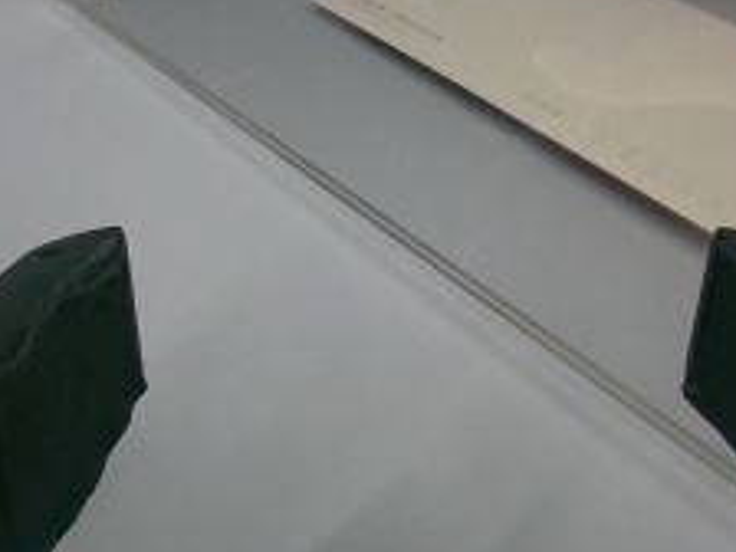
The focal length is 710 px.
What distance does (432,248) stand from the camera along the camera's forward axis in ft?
0.618

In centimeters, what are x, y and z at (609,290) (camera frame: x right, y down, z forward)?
(6.3, 0.4, 18.5)

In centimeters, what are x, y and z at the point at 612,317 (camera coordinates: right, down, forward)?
(6.2, 1.0, 17.9)

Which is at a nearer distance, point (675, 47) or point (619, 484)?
point (619, 484)

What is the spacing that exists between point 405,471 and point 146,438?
52mm

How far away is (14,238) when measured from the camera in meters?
0.174

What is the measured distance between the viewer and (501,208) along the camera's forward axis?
20.3cm

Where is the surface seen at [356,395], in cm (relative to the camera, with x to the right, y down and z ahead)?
(-0.2, 2.6, 15.4)

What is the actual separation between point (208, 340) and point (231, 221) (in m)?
0.040

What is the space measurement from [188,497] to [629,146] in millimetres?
177

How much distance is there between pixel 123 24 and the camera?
0.817 ft

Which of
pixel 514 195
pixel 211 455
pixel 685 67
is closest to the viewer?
pixel 211 455

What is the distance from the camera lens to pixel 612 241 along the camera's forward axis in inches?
7.86

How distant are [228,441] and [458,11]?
209mm

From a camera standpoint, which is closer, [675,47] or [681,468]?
[681,468]

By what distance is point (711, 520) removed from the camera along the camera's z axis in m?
0.142

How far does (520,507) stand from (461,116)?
0.136 metres

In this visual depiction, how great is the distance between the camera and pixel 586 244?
0.197 meters

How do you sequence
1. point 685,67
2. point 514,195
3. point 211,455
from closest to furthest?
point 211,455, point 514,195, point 685,67

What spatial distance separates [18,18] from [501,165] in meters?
0.172

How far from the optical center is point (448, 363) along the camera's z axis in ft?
0.533

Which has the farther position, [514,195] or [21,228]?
[514,195]

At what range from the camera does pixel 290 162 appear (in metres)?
0.206
